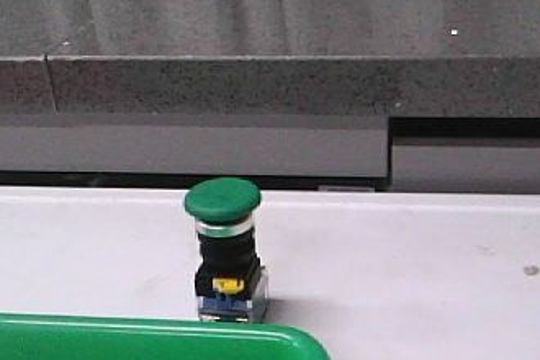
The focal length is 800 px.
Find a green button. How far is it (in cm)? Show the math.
Position in the image: (223, 200)
Endpoints: (185, 200), (261, 200)
Span in the image = 261 - 185 = 76 px
Physical span ~ 3.6 cm
Depth = focal length * physical span / span in the image = 800 * 3.6 / 76 = 37.9 cm
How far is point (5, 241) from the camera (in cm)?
52.3
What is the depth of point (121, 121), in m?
0.555
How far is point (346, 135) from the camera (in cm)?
54.3
